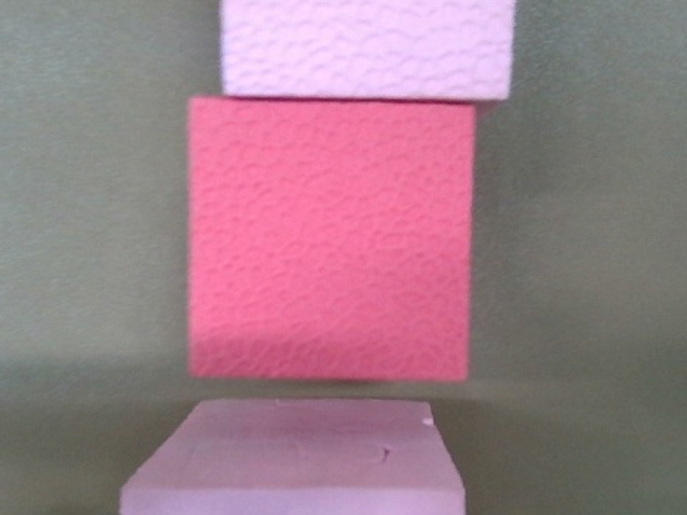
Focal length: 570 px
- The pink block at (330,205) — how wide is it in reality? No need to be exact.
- 6 centimetres
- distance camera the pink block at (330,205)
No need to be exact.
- 12 centimetres
